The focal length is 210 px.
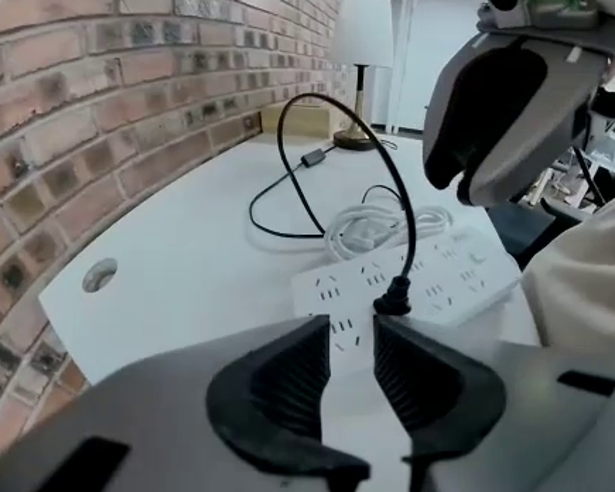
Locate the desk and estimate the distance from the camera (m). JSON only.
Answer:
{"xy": [178, 270], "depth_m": 0.242}

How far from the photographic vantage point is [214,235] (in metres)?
0.286

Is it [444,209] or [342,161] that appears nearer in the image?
[444,209]

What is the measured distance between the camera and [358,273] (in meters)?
0.193

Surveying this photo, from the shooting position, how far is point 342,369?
0.143 meters

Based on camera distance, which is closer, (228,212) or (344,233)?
(344,233)

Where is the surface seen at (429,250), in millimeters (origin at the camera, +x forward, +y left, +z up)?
(201, -126, -8)

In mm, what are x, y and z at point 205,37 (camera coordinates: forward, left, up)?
(325, 249, 437)

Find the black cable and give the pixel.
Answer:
[389, 160]

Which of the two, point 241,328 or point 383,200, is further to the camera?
point 383,200

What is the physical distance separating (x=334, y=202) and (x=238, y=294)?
0.194m

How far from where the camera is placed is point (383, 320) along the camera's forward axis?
107 mm

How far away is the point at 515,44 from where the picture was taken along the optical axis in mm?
49

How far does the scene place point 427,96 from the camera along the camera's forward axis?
2467 millimetres

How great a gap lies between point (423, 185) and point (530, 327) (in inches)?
11.79

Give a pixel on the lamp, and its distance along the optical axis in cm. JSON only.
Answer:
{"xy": [364, 36], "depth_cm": 31.2}

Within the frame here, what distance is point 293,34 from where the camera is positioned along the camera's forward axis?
1.920ft

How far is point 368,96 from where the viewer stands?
2570 millimetres

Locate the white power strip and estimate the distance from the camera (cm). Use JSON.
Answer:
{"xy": [440, 273], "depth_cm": 17.9}

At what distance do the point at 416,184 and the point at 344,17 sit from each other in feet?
1.334

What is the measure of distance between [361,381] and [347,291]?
0.072 metres

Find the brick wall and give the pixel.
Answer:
[108,44]
